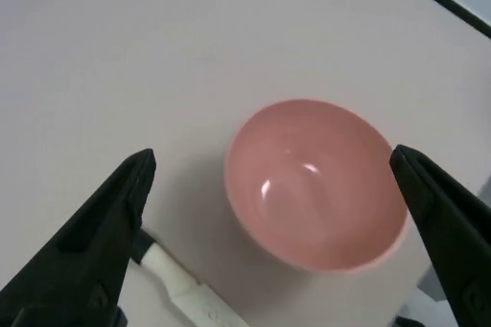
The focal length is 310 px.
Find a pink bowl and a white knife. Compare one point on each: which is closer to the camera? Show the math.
Pink bowl: pixel (316, 200), depth ~ 31.6 cm
White knife: pixel (195, 298), depth ~ 25.5 cm
Compare the depths: 25.5 < 31.6
Answer: white knife
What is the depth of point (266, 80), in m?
0.388
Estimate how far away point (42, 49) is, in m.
0.360
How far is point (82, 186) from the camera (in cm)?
29.4
